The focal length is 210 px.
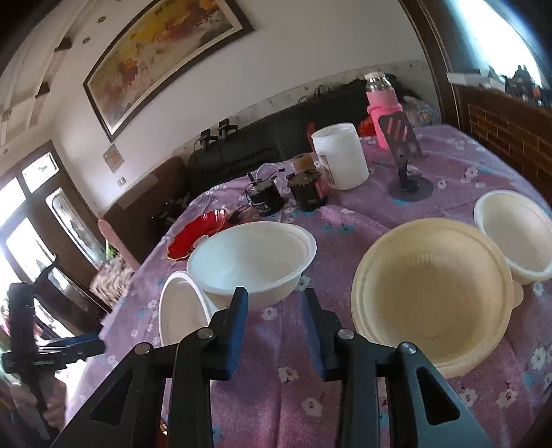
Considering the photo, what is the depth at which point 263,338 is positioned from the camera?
211mm

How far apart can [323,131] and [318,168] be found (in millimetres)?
73

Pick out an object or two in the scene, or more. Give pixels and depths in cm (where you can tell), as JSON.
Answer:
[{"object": "large white bowl", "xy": [252, 258]}, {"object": "cream bowl", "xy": [431, 293], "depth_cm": 15.7}]

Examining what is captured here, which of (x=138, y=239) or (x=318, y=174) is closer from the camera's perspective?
(x=318, y=174)

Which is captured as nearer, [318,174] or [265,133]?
[318,174]

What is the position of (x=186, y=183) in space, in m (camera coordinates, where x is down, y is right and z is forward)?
(-0.490, -0.772, 1.745)

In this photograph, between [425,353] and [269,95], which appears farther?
[269,95]

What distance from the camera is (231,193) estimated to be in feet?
2.007

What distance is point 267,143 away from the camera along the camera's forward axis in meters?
1.387

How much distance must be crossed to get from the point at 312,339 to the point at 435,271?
170 millimetres

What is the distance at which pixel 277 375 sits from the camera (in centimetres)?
17.0

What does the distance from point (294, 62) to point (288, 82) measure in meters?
0.174

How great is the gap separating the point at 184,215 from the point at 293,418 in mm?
641

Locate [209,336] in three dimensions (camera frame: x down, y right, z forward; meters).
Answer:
(0.038, -0.024, 0.074)

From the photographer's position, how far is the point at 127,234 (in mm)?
1191

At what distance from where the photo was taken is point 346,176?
1.137 ft

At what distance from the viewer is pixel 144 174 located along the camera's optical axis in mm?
1972

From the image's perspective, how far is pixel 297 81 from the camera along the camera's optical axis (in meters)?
1.246
